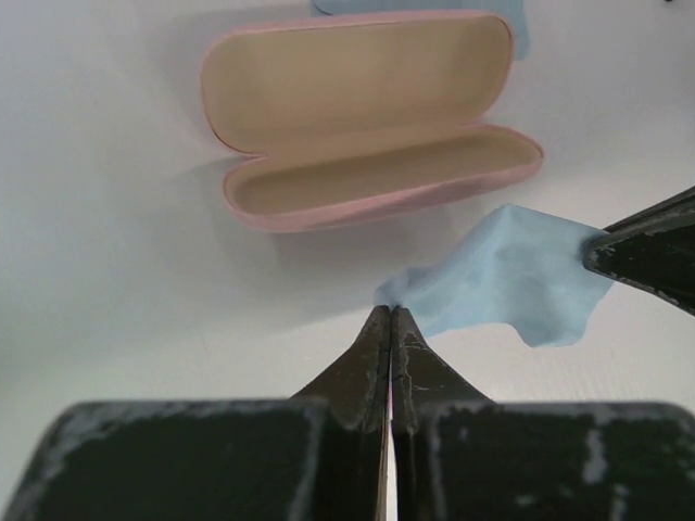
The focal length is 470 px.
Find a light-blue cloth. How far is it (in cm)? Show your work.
Pixel: (514, 279)
Opposite edges: (490, 322), (501, 207)
Apparent size = √((501 - 490)² + (322 - 207)²) = 116 px
True size ≈ 4.7 cm
Distance = focal length × true size / apparent size = 470 × 4.7 / 116 = 19.0 cm
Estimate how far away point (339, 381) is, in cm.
8.8
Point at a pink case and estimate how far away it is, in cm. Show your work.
Pixel: (348, 98)
Opposite edges: (218, 137), (497, 96)
Apparent size = √((497 - 218)² + (137 - 96)²) = 282 px
True size ≈ 15.3 cm
Distance = focal length × true size / apparent size = 470 × 15.3 / 282 = 25.5 cm
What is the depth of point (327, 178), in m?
0.237
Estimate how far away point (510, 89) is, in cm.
29.1
